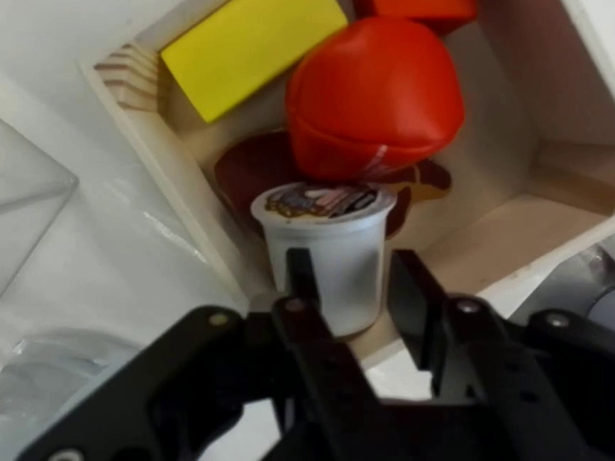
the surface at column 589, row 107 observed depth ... 17.1 cm
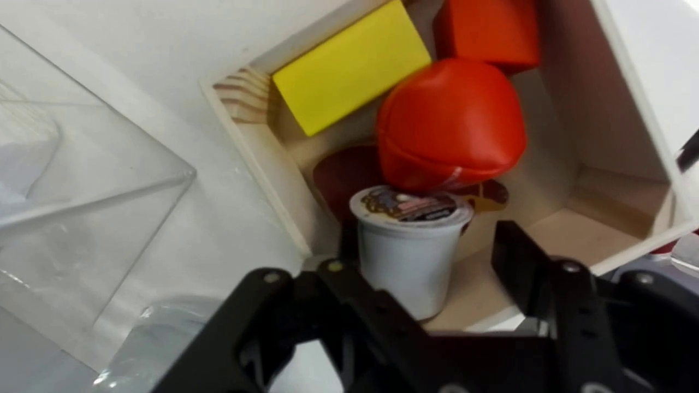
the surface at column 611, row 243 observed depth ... 15.3 cm
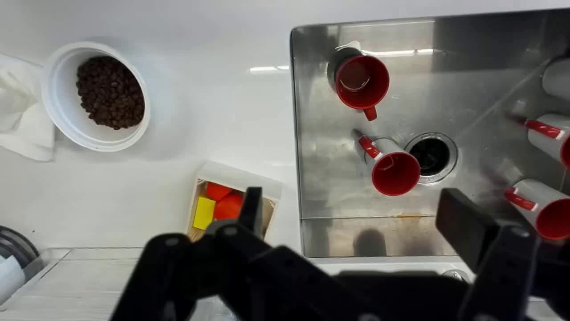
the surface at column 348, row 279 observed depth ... 9.1 cm
